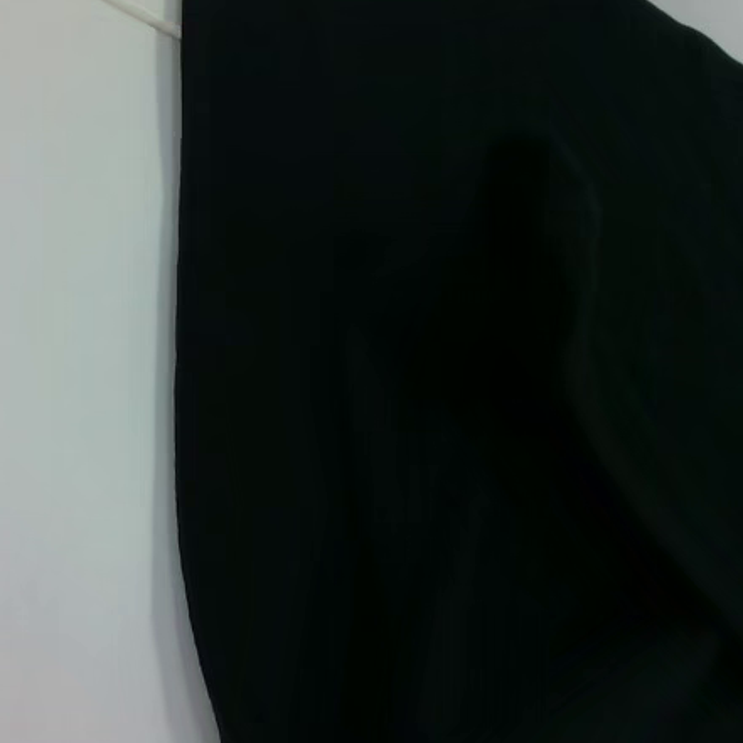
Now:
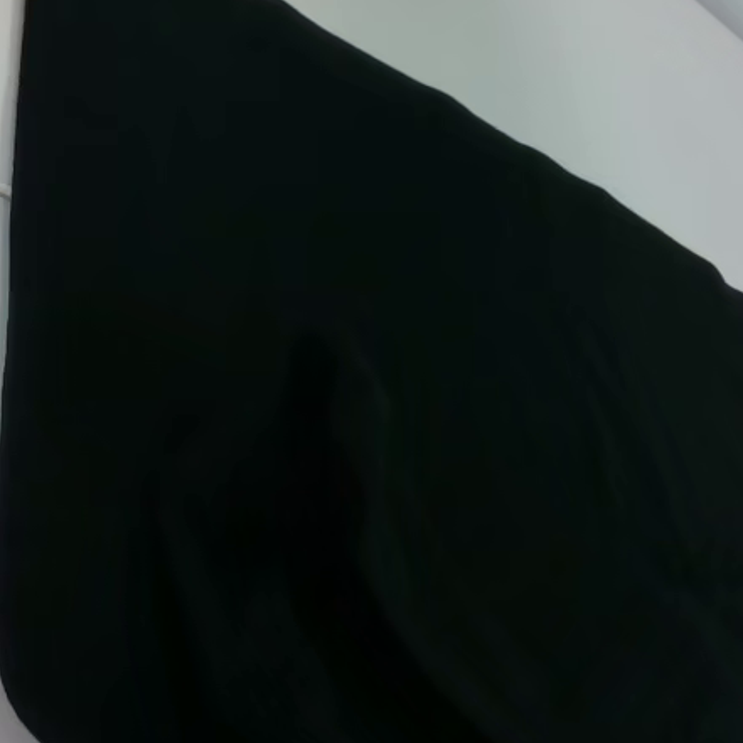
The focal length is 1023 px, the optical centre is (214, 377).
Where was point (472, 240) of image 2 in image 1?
[639, 117]
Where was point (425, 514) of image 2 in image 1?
[603, 387]
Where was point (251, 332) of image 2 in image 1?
[421, 191]
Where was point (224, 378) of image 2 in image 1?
[396, 234]
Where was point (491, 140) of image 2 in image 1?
[653, 19]
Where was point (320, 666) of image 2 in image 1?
[506, 525]
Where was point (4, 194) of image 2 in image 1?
[173, 34]
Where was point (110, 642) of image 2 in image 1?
[298, 480]
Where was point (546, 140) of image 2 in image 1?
[708, 24]
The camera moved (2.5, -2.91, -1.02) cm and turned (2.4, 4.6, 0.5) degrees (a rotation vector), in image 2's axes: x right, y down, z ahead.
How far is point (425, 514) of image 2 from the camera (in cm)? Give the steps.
Match in image 1: (603, 387)
Lens distortion: small
With the camera's turn undone = (603, 387) rotated by (-2.4, -4.6, -0.5) degrees = (512, 426)
Parallax in y = 426 - 514 = -88 px
Pixels from centre = 426 - 377 = 49 px
Depth = (focal length × move down - pixels from centre × move ahead) / parallax = (1023 × (-2.91) - 49 × (-1.02)) / (-88) = (-2976.93 - (-49.98)) / (-88) = -2926.95 / (-88) = 33.3 cm
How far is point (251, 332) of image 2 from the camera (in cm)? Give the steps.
Match in image 1: (421, 191)
Lens distortion: small
With the camera's turn undone = (421, 191) rotated by (-2.4, -4.6, -0.5) degrees = (334, 236)
Parallax in y = 236 - 332 = -96 px
Pixels from centre = 236 - 377 = -141 px
Depth = (focal length × move down - pixels from centre × move ahead) / parallax = (1023 × (-2.91) - (-141) × (-1.02)) / (-96) = (-2976.93 - 143.82) / (-96) = -3120.75 / (-96) = 32.5 cm
